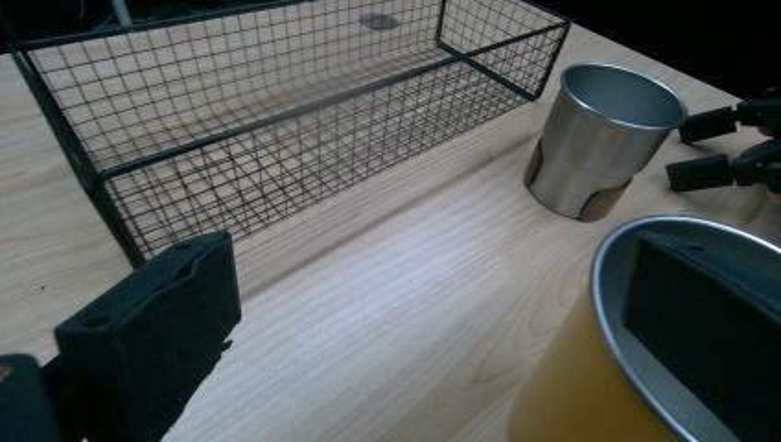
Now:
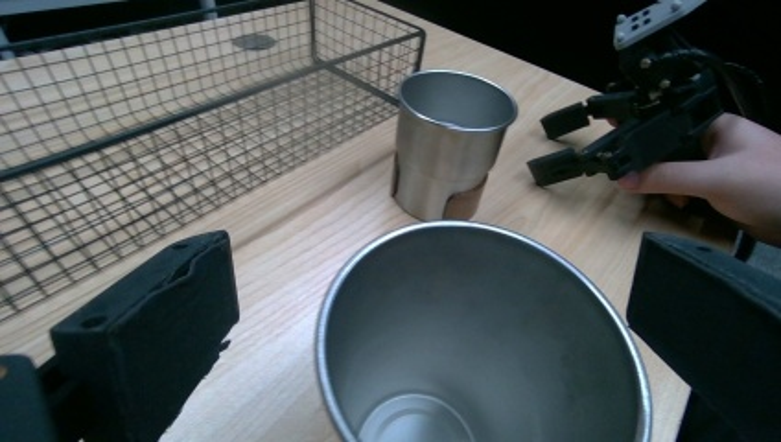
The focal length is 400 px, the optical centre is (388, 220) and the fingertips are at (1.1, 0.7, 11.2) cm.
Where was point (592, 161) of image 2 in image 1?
[751, 170]
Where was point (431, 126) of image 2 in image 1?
[595, 117]
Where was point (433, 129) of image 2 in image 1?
[595, 121]
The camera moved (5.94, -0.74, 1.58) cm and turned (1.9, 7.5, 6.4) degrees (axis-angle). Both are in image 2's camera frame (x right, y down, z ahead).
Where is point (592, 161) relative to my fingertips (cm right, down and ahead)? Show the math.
Same point in image 1: (751, 170)
Lens distortion: small
With the camera's turn undone = (751, 170) rotated by (-1.9, -7.5, -6.4) degrees = (658, 154)
Disparity in x = 658 − 592 = 66 px
Pixels from centre = 658 − 388 = 270 px
Depth = (focal length × move right − pixels from centre × move ahead) / disparity = (400 × 5.94 − 270 × 1.58) / 66 = (2376 − 426.6) / 66 = 1949.4 / 66 = 29.5 cm
Right of the camera = (x − centre x) × depth / focal length = (592 − 388) × 29.5 / 400 = 15.0 cm
Down from the camera = (y − centre y) × depth / focal length = (161 − 220) × 29.5 / 400 = -4.4 cm
From the fingertips = (right, down, depth) − fingertips = (15.0, -4.4, 29.5) − (1.1, 0.7, 11.2) = (13.9, -5.1, 18.3) cm
Between the fingers? no
